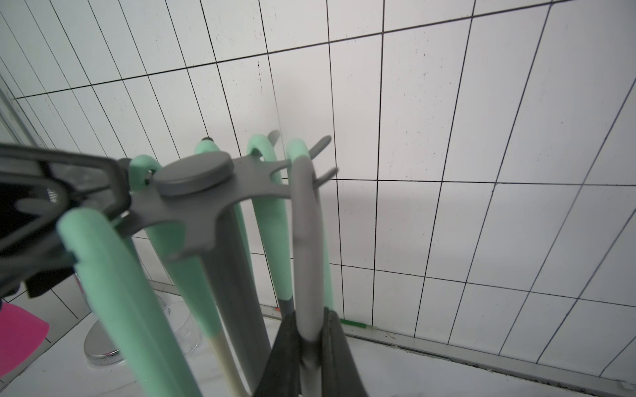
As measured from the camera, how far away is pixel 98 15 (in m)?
0.324

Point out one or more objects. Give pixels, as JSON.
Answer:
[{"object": "spatula", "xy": [305, 241]}]

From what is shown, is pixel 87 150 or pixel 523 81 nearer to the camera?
pixel 523 81

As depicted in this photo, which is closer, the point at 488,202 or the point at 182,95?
the point at 488,202

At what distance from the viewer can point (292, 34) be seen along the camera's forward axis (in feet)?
0.857

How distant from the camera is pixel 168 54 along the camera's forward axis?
319 mm

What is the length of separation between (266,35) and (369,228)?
28.6 cm

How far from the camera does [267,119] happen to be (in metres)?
0.322

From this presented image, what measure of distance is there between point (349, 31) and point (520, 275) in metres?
0.378

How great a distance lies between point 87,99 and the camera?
0.410m

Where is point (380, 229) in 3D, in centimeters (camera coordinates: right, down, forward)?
(11.3, 4.5, 34.9)

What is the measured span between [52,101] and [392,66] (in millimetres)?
635

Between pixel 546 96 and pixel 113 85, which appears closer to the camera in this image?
pixel 546 96

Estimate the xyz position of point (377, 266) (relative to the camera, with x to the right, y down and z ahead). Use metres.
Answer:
(0.118, 0.109, 0.383)

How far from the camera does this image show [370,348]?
40.7 centimetres

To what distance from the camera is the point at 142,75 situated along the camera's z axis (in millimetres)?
353

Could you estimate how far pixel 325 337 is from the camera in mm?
78

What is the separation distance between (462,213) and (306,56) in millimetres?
276
